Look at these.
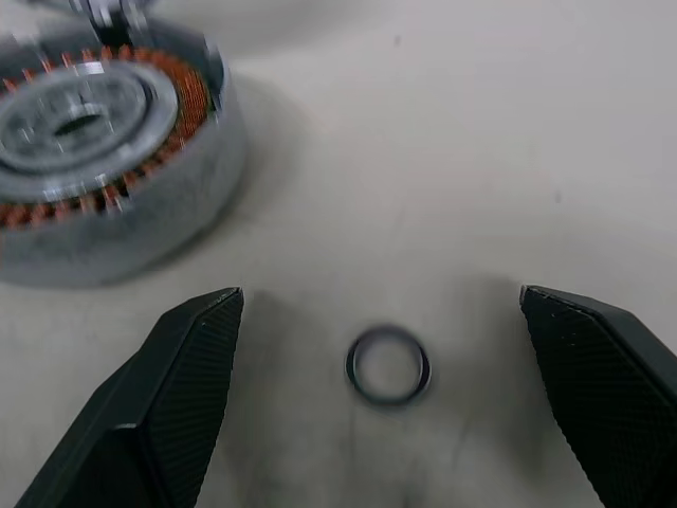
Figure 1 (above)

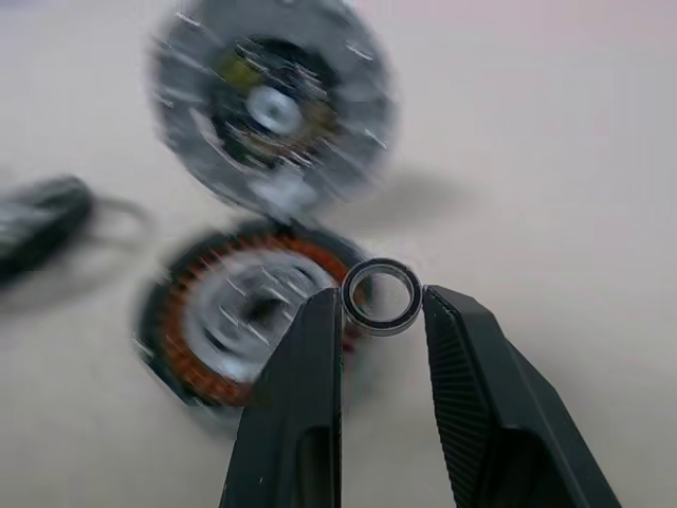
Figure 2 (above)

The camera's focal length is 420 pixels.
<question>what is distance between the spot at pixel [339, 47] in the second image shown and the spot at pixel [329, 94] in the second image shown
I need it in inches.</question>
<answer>Straight line: 0.7 in.</answer>
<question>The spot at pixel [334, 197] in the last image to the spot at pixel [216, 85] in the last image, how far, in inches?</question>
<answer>It comes to 2.5 in.</answer>
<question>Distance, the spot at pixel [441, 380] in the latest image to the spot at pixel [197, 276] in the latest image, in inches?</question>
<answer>I get 4.8 in.</answer>
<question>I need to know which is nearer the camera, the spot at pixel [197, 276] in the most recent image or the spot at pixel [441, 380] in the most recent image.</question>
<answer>The spot at pixel [441, 380] in the most recent image, by the look of it.</answer>
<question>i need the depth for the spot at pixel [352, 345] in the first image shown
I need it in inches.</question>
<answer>Estimated at 4.1 in.</answer>
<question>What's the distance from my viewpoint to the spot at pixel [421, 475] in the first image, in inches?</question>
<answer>3.5 in, roughly.</answer>
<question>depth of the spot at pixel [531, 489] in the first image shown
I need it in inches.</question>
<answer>Estimated at 3.3 in.</answer>
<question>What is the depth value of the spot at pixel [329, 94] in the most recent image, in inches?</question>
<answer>Roughly 6.3 in from the viewpoint.</answer>
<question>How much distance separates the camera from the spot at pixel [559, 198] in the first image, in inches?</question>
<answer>I'd estimate 4.9 in.</answer>
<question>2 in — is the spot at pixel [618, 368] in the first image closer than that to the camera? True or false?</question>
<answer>False.</answer>
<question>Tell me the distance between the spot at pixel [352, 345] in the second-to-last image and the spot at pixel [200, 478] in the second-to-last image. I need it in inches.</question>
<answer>Straight line: 1.8 in.</answer>
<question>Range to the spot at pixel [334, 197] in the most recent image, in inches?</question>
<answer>About 7.1 in.</answer>
